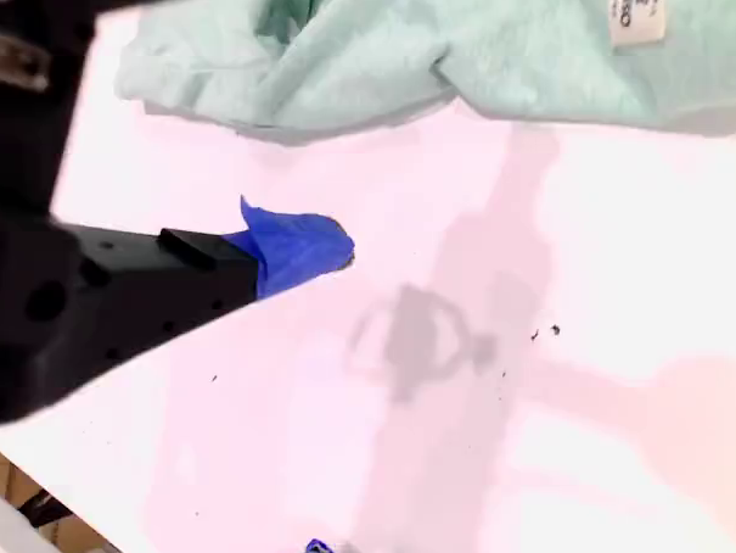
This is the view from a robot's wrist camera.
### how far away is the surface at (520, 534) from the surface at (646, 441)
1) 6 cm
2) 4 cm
1

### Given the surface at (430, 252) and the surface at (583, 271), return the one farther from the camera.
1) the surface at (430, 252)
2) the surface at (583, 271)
1

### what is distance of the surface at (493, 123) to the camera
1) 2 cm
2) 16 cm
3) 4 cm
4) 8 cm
2

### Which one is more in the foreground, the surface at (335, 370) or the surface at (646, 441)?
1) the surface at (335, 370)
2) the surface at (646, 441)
2

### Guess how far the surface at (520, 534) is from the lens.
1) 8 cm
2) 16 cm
2

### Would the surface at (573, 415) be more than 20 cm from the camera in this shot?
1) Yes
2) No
2

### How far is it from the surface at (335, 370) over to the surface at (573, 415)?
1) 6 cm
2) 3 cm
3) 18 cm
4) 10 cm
4

